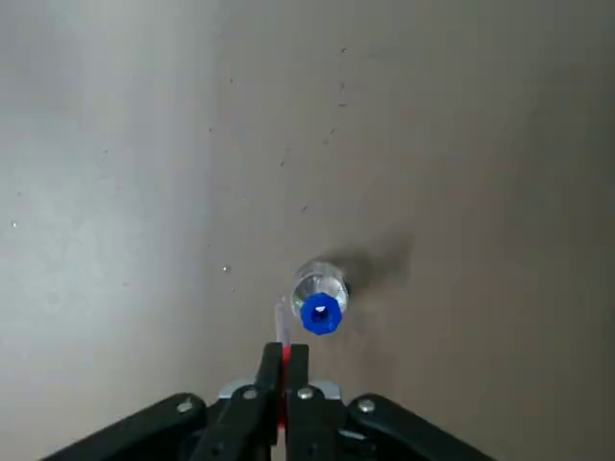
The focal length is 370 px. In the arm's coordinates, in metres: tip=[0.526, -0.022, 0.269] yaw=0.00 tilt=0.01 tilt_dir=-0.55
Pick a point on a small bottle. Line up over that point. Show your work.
Small bottle: at (319, 300)
Going straight down, the gripper lands at: (299, 252)
Error right in the image ≈ 0.018 m
Error up in the image ≈ -0.023 m
Image right, in the arm's axes = (cos(yaw), sin(yaw)) = (cos(0.00), sin(0.00)) = (1.000, 0.000)
Image up, in the arm's axes = (-sin(yaw), cos(yaw)) = (0.000, 1.000)
Move = error right × image right + error up × image up = 0.018 × (1.000, 0.000) + (-0.023) × (0.000, 1.000) = (0.018, -0.023) m
Goal = tip + move = (0.526, -0.022) + (0.018, -0.023) = (0.544, -0.045) m
Length of the move = √(0.018² + (-0.023)²) = 0.029 m
Lined up already (within 0.02 m)? 0.029 ≥ 0.02, so no
